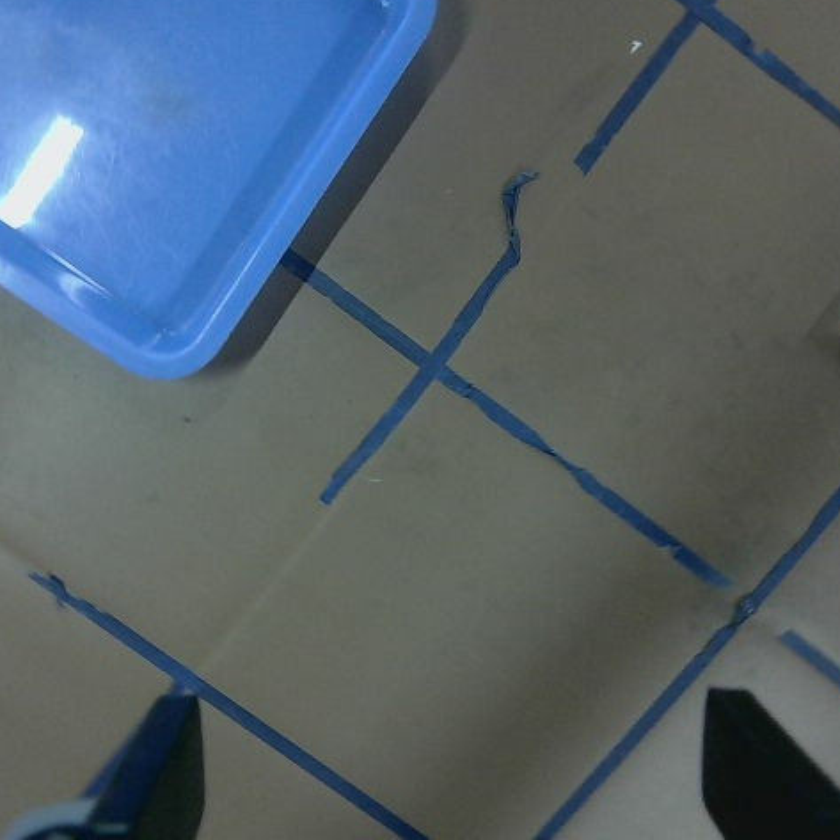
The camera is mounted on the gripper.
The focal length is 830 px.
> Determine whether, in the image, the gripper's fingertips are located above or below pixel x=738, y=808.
Above.
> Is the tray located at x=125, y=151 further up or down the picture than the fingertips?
Up.
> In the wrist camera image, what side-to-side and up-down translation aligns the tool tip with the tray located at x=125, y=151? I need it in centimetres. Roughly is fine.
16 centimeters left, 17 centimeters up.
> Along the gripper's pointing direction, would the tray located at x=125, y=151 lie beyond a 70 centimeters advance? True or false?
False.
